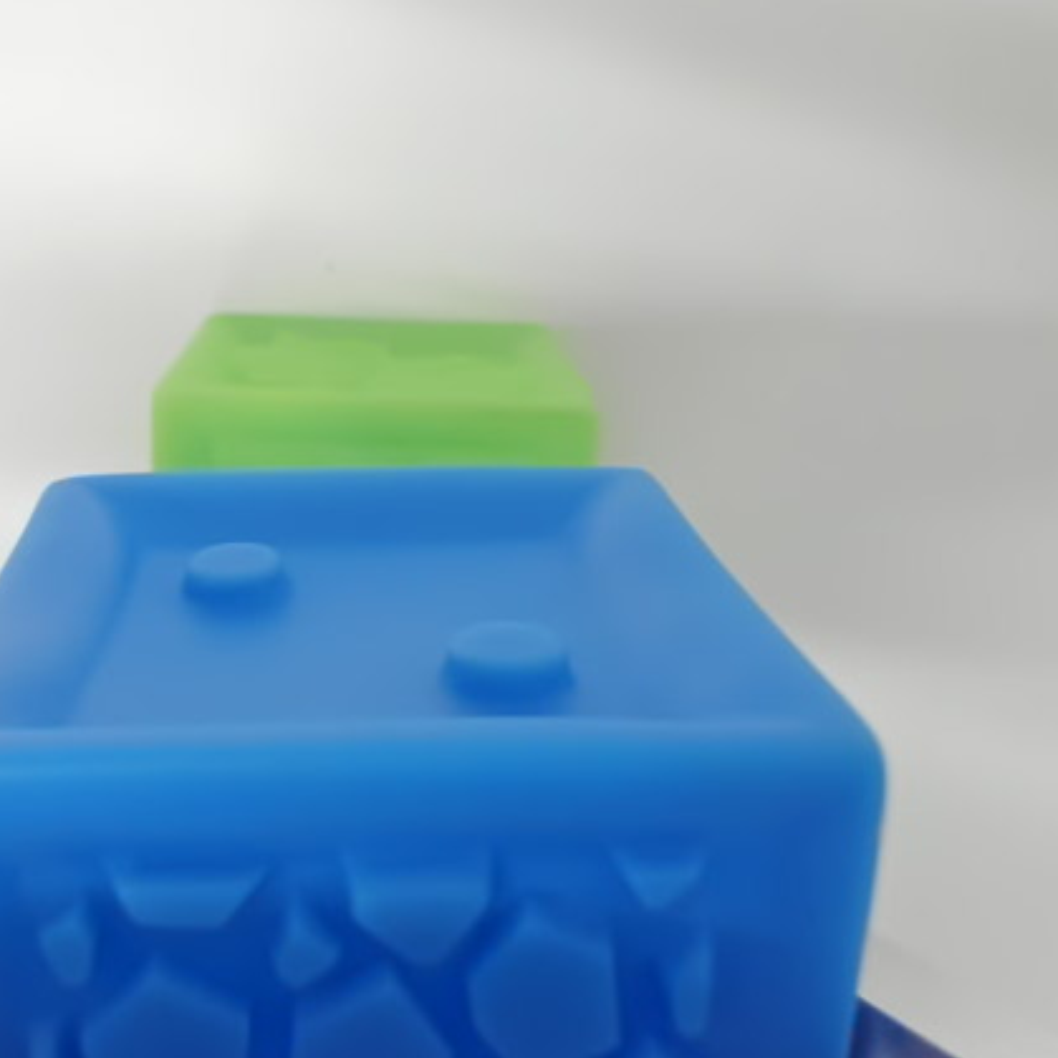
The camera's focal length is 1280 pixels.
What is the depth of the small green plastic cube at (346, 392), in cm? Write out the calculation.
Actual span ≈ 5.5 cm
Opposite edges: (157, 392), (589, 392)
Apparent span = 589 − 157 = 432 px
Depth = focal length × actual span ÷ apparent span = 1280 × 5.5 ÷ 432 = 16.3 cm
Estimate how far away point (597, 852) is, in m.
0.071
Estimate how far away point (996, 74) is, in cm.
19.1
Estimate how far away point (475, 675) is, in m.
0.076
